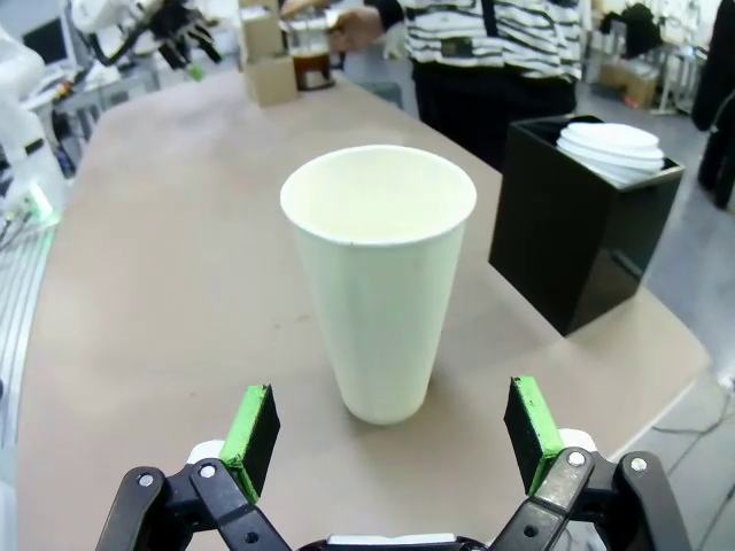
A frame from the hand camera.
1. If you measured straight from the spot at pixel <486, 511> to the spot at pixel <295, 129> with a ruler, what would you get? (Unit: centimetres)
The distance is about 62.1 centimetres.
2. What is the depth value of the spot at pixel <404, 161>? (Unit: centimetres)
It's about 21.4 centimetres away.
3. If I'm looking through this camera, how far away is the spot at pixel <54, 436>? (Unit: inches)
About 10.2 inches from the camera.
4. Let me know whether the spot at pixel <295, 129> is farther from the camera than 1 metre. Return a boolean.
false
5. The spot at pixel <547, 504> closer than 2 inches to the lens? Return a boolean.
false
